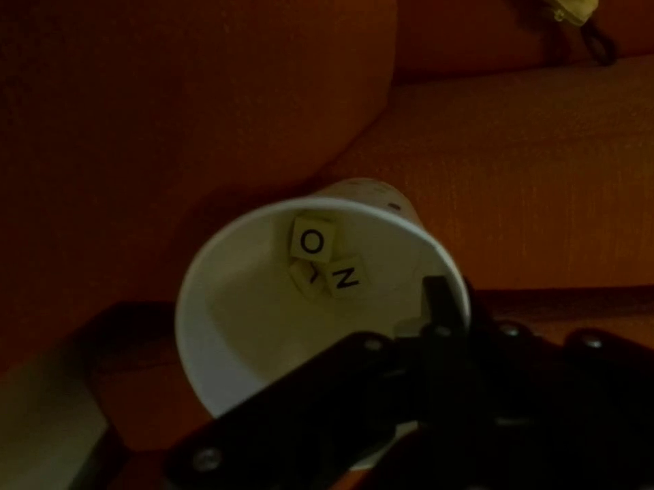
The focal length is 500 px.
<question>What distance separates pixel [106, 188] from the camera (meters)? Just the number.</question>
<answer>0.129</answer>
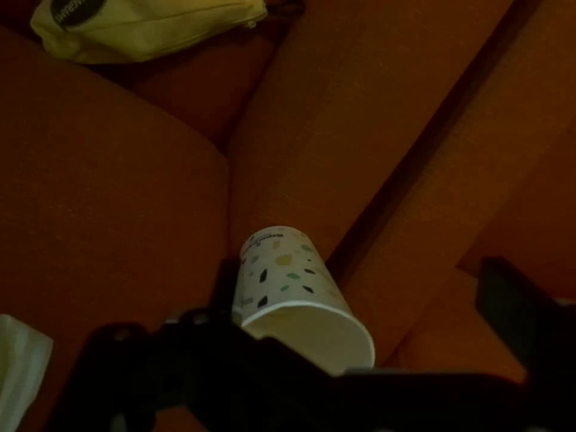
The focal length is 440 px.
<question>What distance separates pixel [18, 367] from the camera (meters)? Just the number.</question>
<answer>0.175</answer>
